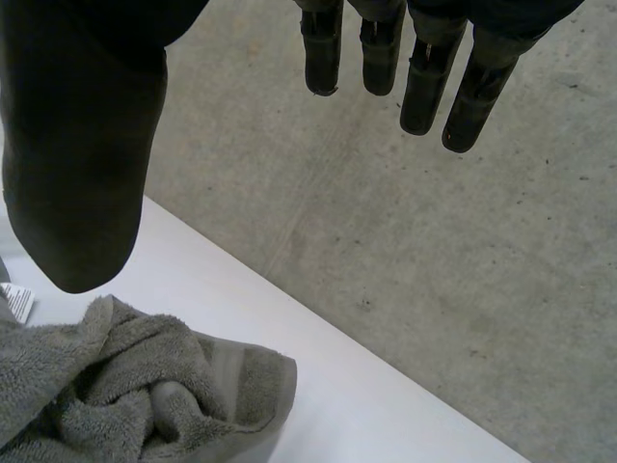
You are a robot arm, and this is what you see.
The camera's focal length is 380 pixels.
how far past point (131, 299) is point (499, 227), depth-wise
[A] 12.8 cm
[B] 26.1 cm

[A]

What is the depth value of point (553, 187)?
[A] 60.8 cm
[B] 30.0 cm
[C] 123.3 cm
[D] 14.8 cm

[A]

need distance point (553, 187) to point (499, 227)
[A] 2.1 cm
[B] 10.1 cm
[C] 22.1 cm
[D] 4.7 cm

[B]

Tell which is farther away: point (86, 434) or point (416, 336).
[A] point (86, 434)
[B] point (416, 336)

[B]

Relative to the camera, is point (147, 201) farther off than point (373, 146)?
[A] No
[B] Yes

[B]

